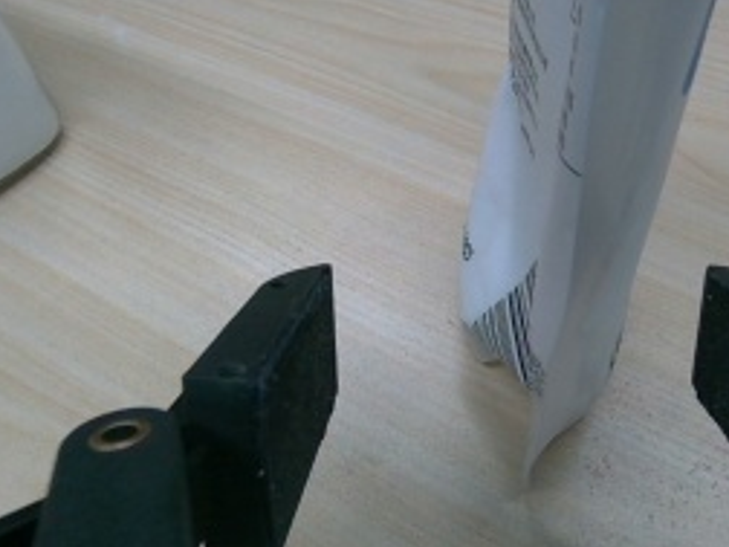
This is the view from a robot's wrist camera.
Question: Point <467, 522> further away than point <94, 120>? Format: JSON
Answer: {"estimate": false}

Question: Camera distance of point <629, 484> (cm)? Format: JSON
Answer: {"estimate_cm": 13.3}

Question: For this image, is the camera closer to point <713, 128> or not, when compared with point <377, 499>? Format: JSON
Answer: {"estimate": false}

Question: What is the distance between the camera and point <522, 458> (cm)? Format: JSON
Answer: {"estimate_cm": 14.0}

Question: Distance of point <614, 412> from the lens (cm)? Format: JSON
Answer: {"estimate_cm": 14.4}

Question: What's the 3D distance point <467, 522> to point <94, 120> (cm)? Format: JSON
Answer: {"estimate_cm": 18.7}

